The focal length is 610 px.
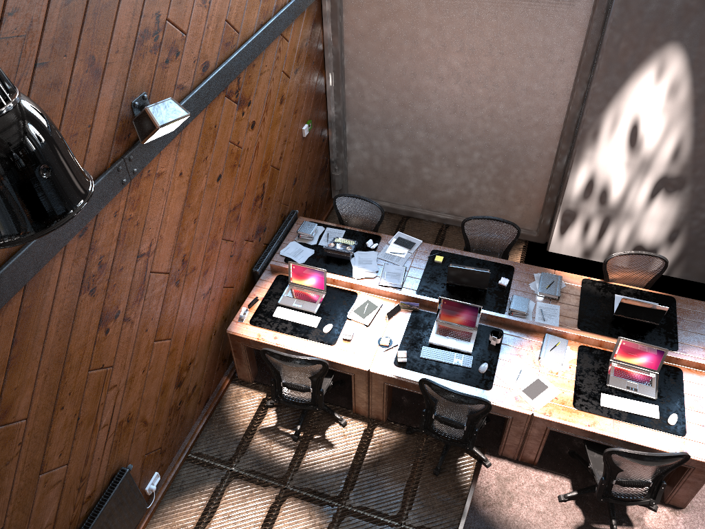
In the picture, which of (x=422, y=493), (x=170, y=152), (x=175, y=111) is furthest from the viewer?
(x=422, y=493)

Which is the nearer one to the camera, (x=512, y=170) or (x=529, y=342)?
(x=529, y=342)

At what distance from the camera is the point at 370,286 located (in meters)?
5.79

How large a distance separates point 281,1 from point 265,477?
13.7 ft

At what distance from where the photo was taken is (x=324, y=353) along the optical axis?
5.34 meters

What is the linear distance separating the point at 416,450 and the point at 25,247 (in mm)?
3671

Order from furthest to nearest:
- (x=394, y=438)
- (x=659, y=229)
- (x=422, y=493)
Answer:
(x=659, y=229), (x=394, y=438), (x=422, y=493)

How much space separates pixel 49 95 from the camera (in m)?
3.15

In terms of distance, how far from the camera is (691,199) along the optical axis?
6117 millimetres

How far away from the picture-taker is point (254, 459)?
17.8 ft

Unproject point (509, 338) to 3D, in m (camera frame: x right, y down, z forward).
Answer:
(1.40, 0.66, 5.43)

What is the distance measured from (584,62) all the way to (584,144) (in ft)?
2.60

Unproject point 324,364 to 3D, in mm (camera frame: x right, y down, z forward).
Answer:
(-227, 814, 4960)

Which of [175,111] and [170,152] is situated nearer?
[175,111]

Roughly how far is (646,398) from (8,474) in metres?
4.58

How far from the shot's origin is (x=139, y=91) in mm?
3831

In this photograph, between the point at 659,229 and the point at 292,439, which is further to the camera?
the point at 659,229

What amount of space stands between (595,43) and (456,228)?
8.92ft

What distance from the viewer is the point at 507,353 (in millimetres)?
5305

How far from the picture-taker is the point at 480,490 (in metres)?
5.18

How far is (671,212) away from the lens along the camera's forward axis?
628cm

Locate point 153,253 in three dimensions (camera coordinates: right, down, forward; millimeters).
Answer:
(-1422, -81, 4372)

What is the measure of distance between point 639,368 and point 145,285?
13.2 feet
